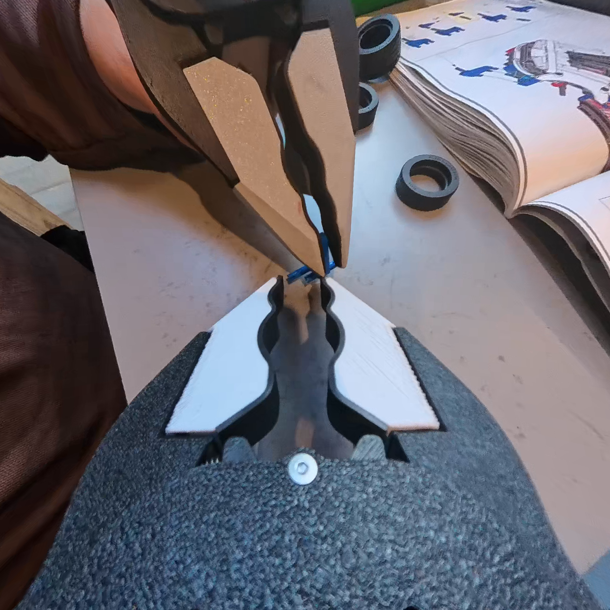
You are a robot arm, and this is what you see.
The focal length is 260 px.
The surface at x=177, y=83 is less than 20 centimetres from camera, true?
yes
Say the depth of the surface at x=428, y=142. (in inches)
8.6 inches
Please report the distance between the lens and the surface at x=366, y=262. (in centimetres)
18.1 centimetres
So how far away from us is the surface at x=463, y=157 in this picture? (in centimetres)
20.6 centimetres
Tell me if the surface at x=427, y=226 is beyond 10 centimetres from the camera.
yes
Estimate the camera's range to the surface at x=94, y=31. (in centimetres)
12.7 centimetres
